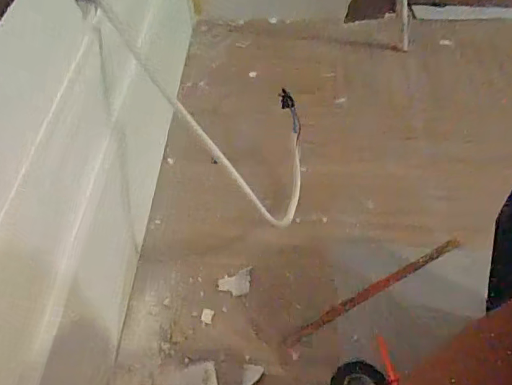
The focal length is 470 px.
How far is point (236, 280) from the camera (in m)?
0.63
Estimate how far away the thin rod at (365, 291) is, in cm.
62.9
